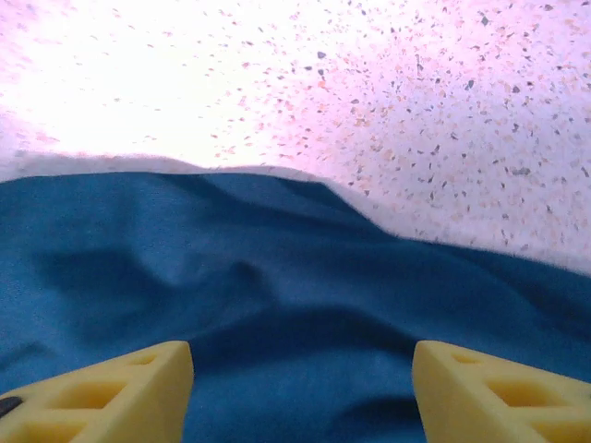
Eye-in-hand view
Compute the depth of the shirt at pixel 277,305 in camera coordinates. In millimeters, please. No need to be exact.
146 millimeters
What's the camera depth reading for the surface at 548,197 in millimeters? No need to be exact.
158 millimeters
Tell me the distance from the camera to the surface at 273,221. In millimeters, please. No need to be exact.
155 millimeters
